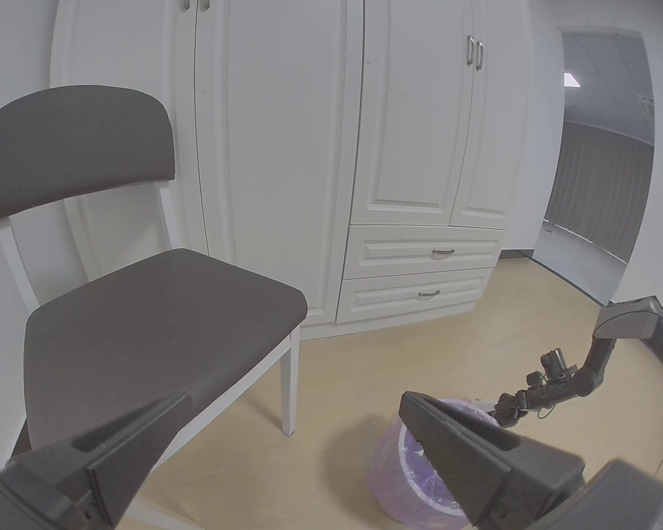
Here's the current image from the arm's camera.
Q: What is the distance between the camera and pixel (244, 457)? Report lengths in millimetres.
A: 437mm
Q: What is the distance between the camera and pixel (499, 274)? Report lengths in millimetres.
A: 1638mm
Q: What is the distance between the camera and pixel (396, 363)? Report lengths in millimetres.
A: 800mm
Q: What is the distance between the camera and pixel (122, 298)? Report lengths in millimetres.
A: 272mm
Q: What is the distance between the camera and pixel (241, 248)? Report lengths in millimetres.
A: 607mm
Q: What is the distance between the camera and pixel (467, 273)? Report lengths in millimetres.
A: 975mm
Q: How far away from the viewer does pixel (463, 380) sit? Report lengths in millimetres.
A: 739mm
